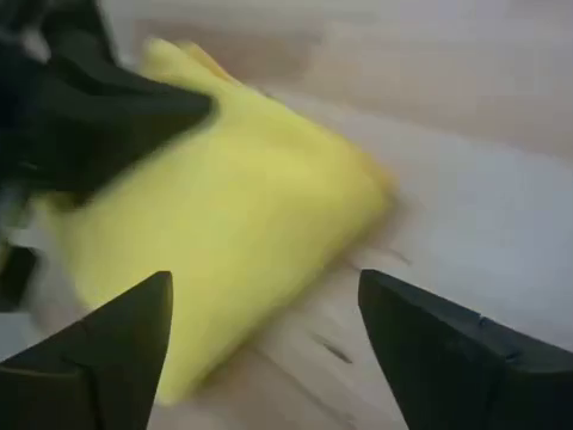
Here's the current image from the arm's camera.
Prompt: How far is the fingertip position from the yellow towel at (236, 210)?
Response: The yellow towel at (236, 210) is 42 millimetres away.

